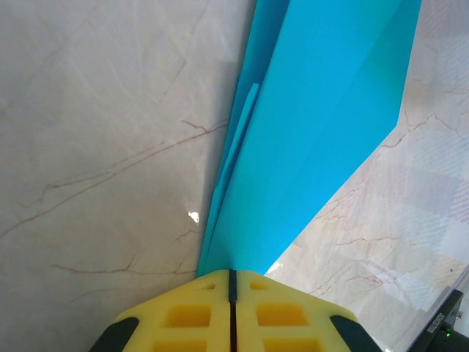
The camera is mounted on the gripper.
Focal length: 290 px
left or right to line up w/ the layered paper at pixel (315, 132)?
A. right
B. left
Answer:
A.
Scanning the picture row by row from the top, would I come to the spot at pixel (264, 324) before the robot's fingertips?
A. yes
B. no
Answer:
B.
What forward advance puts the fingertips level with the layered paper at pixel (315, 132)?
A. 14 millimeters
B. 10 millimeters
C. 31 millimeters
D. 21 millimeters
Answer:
C.
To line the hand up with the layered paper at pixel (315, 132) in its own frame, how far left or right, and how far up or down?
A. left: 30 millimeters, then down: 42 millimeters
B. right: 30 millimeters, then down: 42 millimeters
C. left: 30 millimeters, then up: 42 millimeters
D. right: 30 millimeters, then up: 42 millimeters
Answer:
D.
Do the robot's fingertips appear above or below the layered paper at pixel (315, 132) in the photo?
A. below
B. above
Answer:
A.
